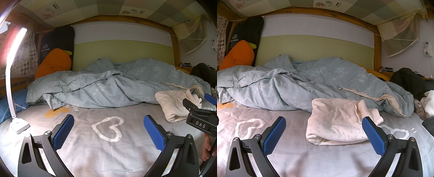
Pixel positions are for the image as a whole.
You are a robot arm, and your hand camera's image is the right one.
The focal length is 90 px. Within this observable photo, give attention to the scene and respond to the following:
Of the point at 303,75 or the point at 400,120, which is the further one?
the point at 303,75

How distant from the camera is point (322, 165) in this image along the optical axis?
139 millimetres

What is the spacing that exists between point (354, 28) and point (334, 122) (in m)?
1.165

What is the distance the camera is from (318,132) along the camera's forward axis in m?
0.201

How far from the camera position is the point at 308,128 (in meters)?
0.217

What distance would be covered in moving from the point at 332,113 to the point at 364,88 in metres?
0.299

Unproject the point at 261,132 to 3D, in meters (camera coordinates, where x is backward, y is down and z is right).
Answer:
(-0.209, 0.135, -0.199)

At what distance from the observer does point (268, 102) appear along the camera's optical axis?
1.187 feet

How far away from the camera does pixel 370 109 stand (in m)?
0.269

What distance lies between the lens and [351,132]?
204 mm

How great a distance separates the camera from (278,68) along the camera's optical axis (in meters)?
0.492

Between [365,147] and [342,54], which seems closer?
[365,147]

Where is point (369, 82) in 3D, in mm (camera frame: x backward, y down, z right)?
(-511, -39, 269)

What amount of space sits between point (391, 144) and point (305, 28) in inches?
42.54

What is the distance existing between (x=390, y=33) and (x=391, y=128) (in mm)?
1050

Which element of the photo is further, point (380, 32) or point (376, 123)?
point (380, 32)

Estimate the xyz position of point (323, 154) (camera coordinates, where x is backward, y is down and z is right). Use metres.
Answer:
(-0.173, 0.154, -0.003)

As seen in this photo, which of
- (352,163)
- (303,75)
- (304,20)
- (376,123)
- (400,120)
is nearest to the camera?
(352,163)

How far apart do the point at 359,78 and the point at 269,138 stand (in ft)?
1.890

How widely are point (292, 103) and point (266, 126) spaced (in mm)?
152

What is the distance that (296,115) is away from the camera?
1.136 ft

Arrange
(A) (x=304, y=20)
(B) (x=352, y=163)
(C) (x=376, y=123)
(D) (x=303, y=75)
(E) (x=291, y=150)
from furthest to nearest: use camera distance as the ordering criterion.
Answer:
(A) (x=304, y=20)
(D) (x=303, y=75)
(C) (x=376, y=123)
(E) (x=291, y=150)
(B) (x=352, y=163)

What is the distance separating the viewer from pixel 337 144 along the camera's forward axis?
0.686 feet
